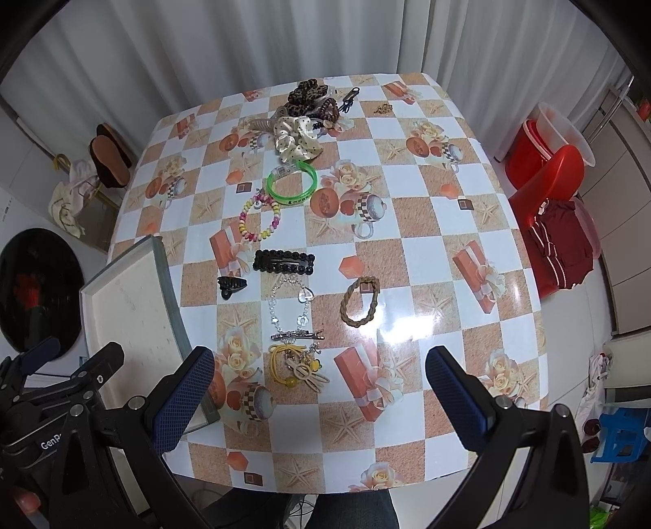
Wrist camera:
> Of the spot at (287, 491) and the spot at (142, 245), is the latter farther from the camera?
Yes
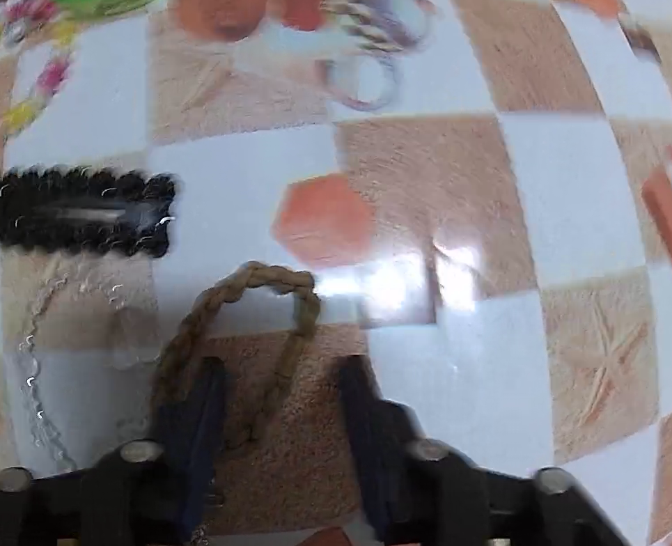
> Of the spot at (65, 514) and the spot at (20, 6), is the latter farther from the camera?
Yes
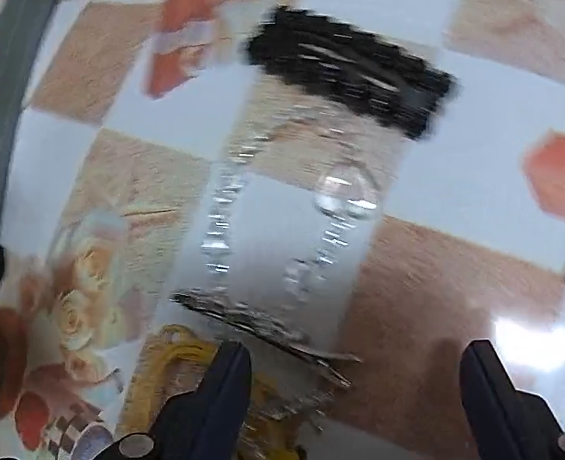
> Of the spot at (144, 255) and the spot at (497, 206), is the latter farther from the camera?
No
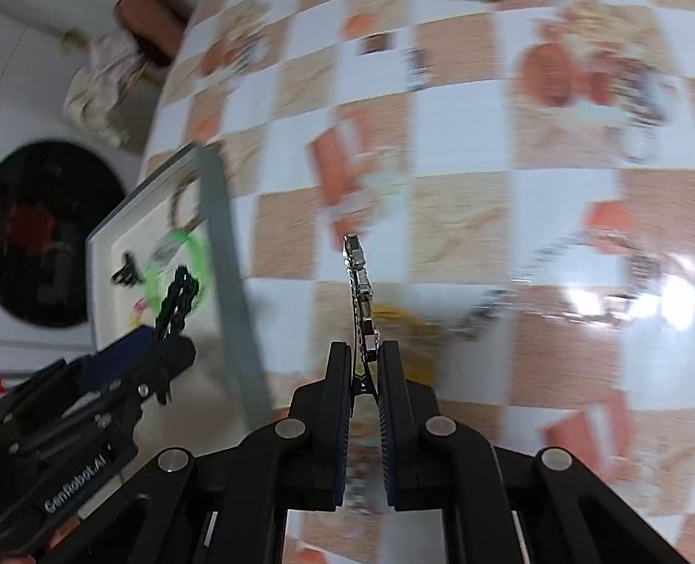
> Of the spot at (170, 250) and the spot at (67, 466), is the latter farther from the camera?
No
